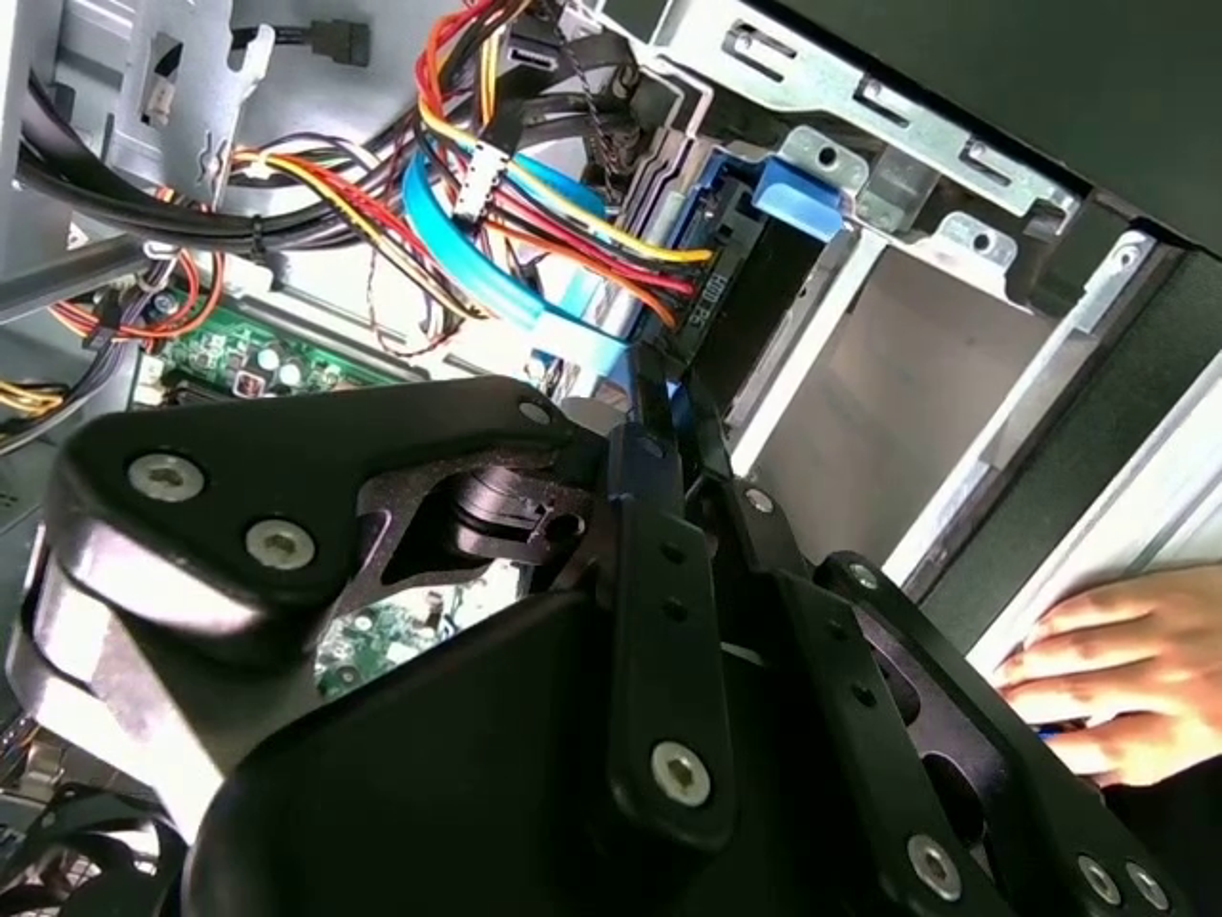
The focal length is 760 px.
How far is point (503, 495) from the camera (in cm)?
11.0
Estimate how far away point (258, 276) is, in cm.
29.3
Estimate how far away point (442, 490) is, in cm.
10.8
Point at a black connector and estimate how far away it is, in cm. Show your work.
Pixel: (340, 39)
Edges: (306, 36), (372, 47)
Size in the image = sqrt((372 - 306)**2 + (47 - 36)**2) = 67 px
Real size ~ 2.3 cm
Distance from the camera = focal length * real size / size in the image = 760 * 2.3 / 67 = 26.1 cm
